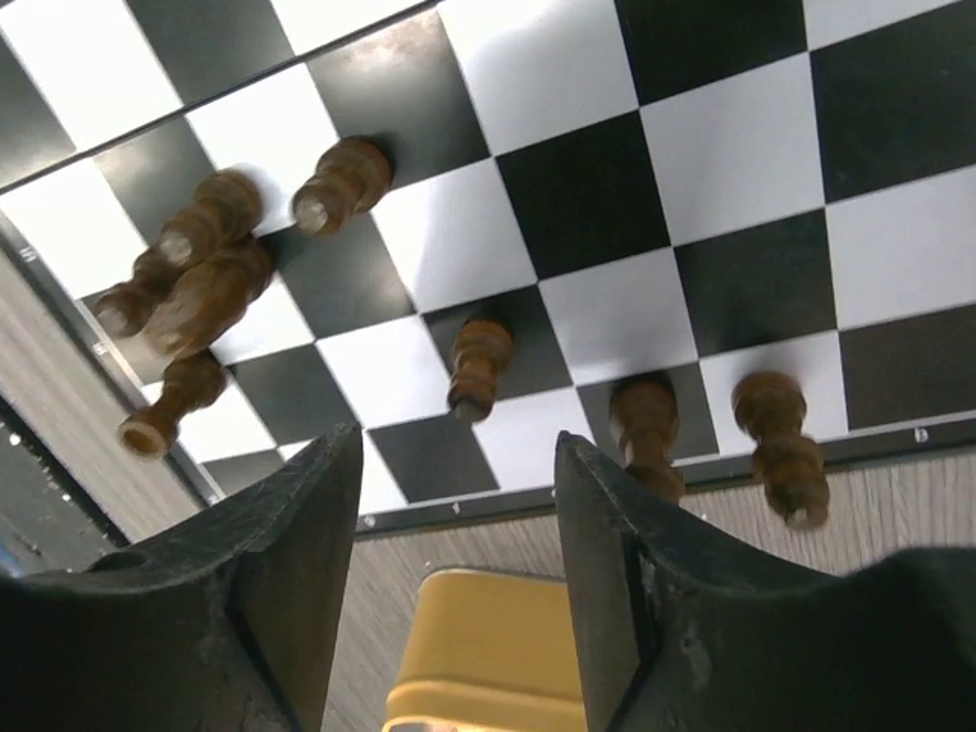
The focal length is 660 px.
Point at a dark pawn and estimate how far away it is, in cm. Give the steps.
Location: (191, 374)
Endpoints: (128, 450), (214, 359)
Apparent size = √((214 − 128)² + (450 − 359)²) = 125 px
Actual size ≈ 3.3 cm
Distance from the camera = focal length × actual size ÷ apparent size = 660 × 3.3 ÷ 125 = 17.4 cm
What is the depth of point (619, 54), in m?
0.128
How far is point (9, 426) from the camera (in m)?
0.249
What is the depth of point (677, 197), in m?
0.141
